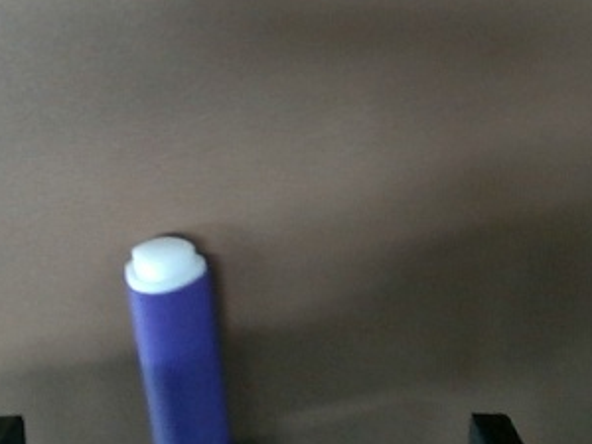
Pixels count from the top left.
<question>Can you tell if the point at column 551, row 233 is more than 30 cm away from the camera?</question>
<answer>No.</answer>
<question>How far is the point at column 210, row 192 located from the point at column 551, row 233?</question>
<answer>Roughly 6.2 cm.</answer>
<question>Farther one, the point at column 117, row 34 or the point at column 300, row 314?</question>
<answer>The point at column 300, row 314 is further.</answer>
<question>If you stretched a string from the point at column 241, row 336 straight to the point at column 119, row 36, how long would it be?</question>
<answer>My estimate is 6.3 cm.</answer>
